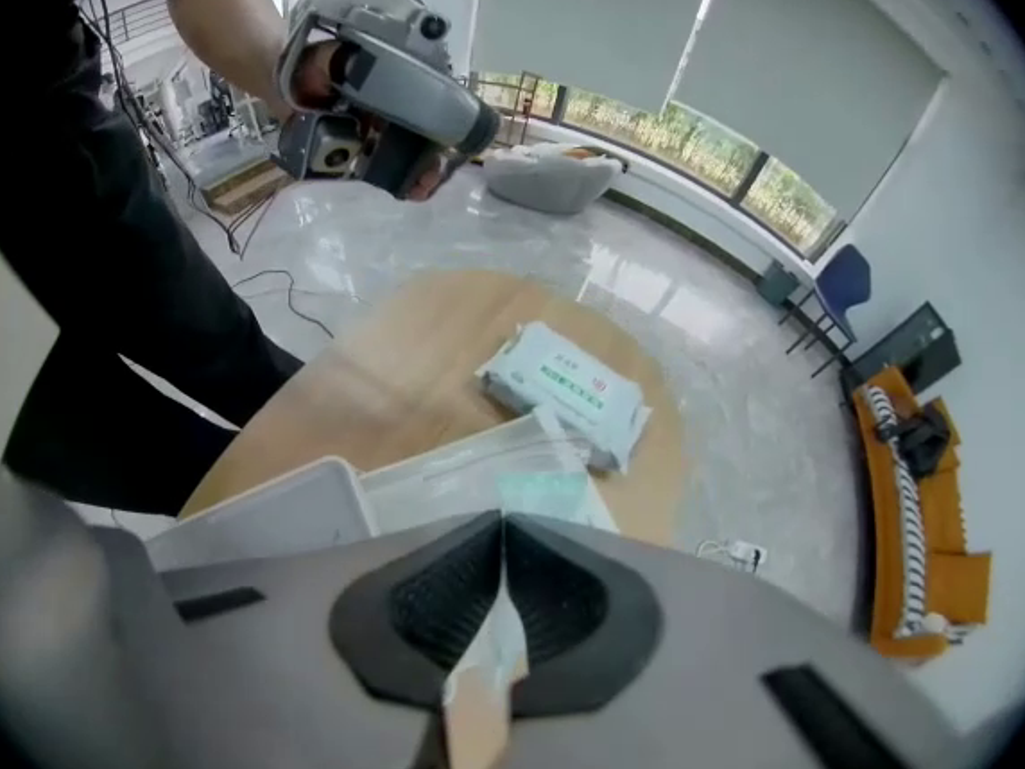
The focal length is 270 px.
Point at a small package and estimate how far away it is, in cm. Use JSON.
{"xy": [536, 368], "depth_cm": 31.5}
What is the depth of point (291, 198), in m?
1.370
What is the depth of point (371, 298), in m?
1.036
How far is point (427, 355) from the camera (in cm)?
36.1
